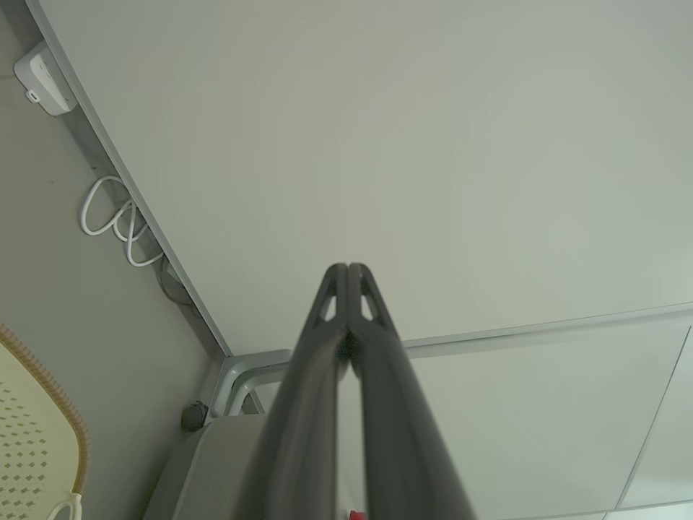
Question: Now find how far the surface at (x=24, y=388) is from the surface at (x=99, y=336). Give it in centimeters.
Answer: 28.2 cm

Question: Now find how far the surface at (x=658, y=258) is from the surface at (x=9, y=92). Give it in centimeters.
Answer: 123.9 cm

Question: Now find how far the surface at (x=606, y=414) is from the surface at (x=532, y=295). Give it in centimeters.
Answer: 58.9 cm

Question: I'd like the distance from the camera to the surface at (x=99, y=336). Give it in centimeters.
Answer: 63.7 cm

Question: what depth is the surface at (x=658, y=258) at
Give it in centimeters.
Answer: 72.9 cm

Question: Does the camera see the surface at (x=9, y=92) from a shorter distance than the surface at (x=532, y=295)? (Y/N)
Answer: Y

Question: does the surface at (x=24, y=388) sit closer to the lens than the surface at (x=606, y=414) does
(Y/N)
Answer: Y

